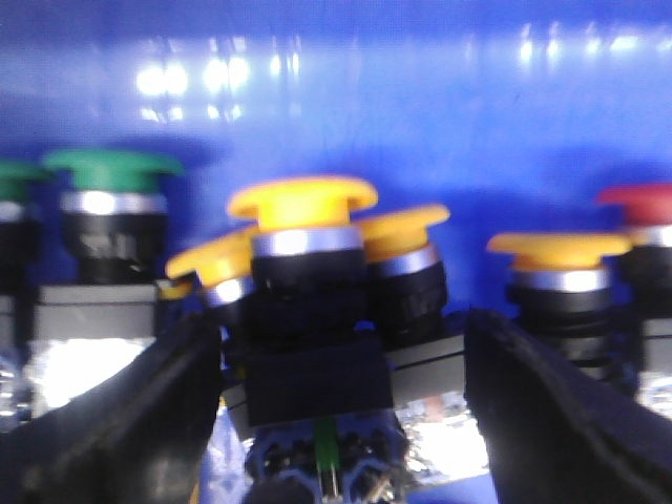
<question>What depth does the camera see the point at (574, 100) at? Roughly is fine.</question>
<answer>17 centimetres</answer>
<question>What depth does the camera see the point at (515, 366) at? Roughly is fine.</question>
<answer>9 centimetres</answer>
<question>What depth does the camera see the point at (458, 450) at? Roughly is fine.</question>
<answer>14 centimetres</answer>
